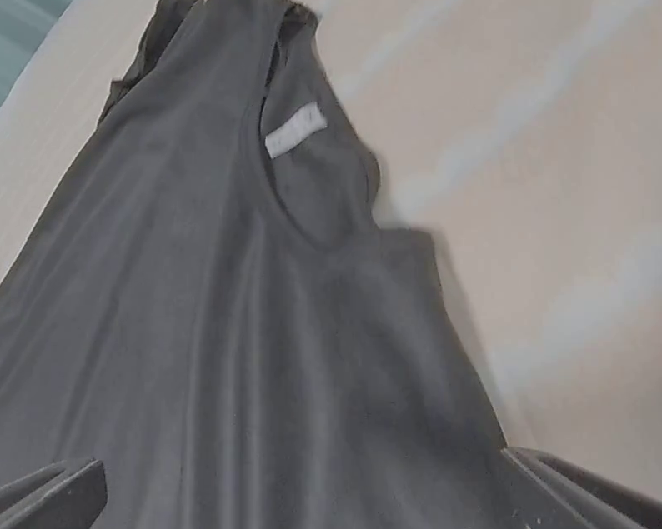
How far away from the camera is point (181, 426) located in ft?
0.65

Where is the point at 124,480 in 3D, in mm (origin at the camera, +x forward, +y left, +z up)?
(210, 112, -122)

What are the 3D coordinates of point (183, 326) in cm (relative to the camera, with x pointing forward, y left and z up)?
(21.7, 7.7, -3.3)

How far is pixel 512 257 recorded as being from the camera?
0.14 m

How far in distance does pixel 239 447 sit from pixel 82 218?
0.895 ft

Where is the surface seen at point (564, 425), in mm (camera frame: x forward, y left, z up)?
(117, -70, -47)

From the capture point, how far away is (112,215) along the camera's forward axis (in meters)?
0.31

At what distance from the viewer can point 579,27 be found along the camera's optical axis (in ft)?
0.48

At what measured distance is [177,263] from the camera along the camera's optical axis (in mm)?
237

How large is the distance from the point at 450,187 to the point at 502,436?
90 millimetres

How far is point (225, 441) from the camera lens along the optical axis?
0.18 m

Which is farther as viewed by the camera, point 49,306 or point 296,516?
point 49,306

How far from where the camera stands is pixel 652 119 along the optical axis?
0.403 feet

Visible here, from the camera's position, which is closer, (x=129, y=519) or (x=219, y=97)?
(x=129, y=519)

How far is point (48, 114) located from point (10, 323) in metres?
0.39

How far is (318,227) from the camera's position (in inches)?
7.24

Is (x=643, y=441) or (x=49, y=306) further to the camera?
(x=49, y=306)

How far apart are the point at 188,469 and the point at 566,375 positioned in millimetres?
158

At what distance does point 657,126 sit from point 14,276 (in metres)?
0.56

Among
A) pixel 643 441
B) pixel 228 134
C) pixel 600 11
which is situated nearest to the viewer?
pixel 643 441

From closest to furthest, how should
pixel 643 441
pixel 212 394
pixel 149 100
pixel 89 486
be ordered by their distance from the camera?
pixel 89 486 → pixel 643 441 → pixel 212 394 → pixel 149 100

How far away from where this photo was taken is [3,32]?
1.19 meters

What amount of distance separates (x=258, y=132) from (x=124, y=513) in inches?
8.71
